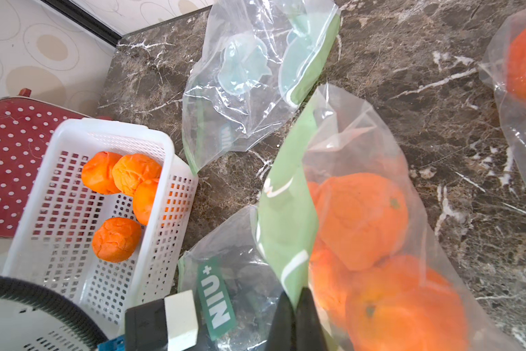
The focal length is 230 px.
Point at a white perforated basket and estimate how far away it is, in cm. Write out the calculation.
Location: (52, 258)
Edges: (29, 196), (179, 251)
Size in pixels = sqrt((179 - 29)^2 + (251 - 196)^2) = 160 px
Physical size ≈ 27.3 cm
Distance from the camera = focal length * physical size / size in pixels = 230 * 27.3 / 160 = 39.2 cm
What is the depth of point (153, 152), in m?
0.36
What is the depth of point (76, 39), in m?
0.64
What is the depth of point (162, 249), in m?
0.34
